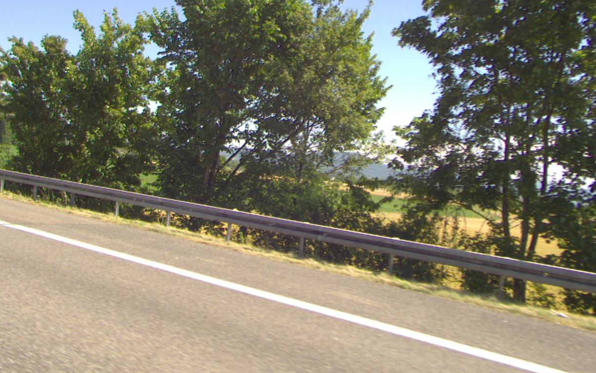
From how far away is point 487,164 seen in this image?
1141cm

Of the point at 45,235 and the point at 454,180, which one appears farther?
the point at 454,180

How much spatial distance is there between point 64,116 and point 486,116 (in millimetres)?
17764

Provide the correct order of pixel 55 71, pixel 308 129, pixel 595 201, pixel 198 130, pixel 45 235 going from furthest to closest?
pixel 55 71, pixel 308 129, pixel 198 130, pixel 595 201, pixel 45 235

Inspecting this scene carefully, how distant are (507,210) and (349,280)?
5817mm

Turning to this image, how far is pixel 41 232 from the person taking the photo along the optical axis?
929 centimetres

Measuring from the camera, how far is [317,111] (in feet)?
47.2

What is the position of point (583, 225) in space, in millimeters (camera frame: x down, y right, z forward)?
(850, 6444, 11136)

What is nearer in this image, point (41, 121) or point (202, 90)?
point (202, 90)

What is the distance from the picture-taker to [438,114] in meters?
13.0

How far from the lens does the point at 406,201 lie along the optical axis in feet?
48.6

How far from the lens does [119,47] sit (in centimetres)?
2048

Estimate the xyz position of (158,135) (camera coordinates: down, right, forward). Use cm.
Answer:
(-213, -612, 2063)

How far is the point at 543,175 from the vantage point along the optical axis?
12.6m

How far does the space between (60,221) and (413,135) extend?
9.40m

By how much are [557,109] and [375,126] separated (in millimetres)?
6388

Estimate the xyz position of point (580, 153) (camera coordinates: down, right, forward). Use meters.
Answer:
(-0.70, 6.32, 11.01)

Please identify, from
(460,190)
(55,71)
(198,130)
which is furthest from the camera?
(55,71)

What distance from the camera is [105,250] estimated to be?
826 cm

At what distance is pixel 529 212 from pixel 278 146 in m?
7.89

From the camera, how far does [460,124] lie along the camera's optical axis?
494 inches

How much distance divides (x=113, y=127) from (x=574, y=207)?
16.6 meters

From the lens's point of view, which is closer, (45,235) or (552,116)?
(45,235)
